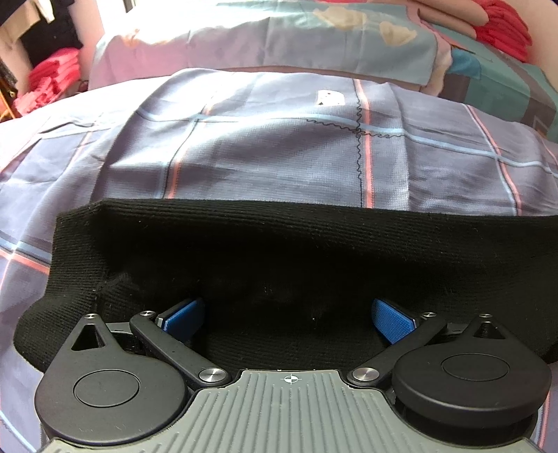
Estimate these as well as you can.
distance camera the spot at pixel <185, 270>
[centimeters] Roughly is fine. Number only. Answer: 13
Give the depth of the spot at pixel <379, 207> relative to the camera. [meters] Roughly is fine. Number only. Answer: 0.18
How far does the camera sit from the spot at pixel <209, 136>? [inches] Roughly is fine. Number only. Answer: 8
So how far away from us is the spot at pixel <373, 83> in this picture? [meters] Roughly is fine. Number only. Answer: 0.26
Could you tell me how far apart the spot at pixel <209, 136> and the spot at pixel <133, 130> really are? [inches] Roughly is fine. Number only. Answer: 3
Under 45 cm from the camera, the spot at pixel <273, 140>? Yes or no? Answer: yes
